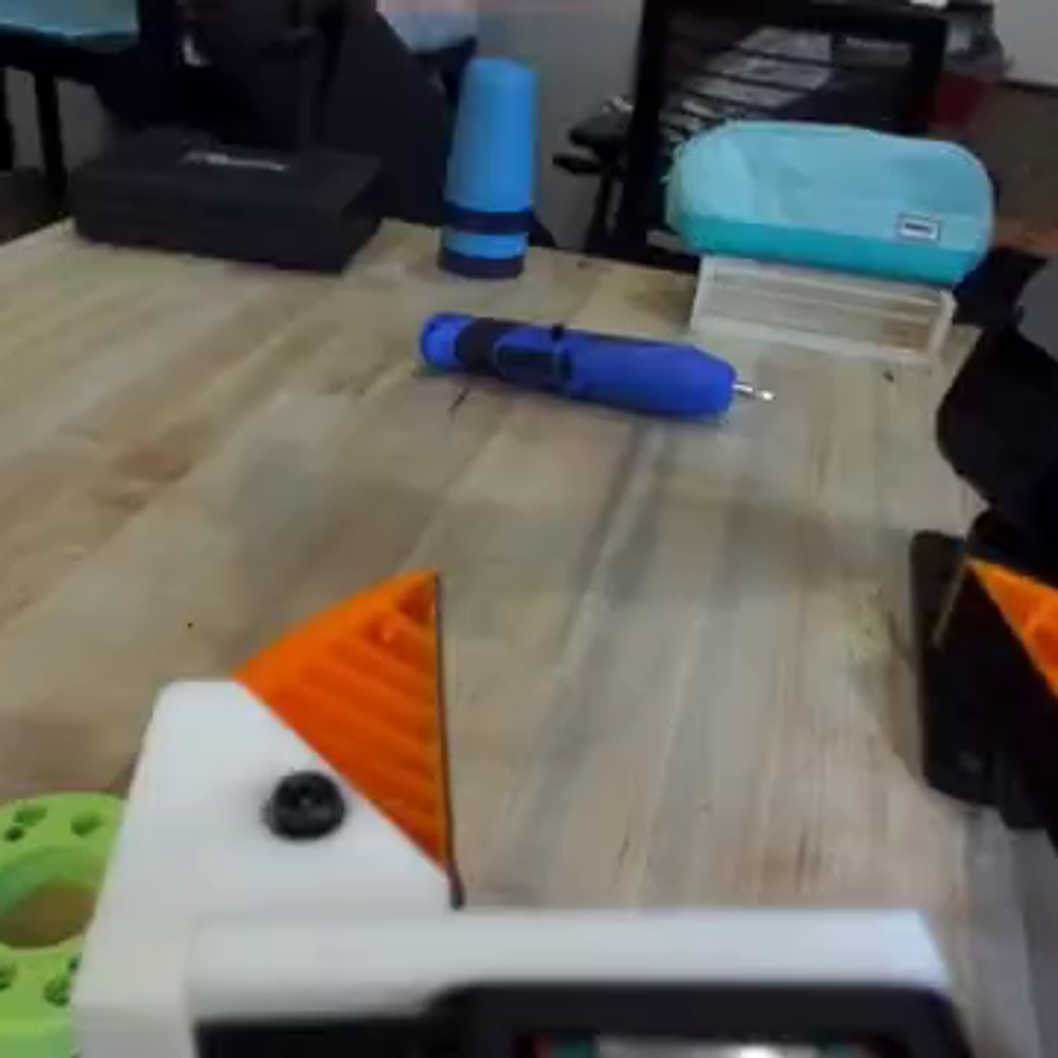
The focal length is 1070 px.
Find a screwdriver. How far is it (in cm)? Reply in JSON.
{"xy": [577, 362], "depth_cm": 68.2}
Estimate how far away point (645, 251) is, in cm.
191.8
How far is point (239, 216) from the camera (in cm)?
84.9
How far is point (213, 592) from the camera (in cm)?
49.4
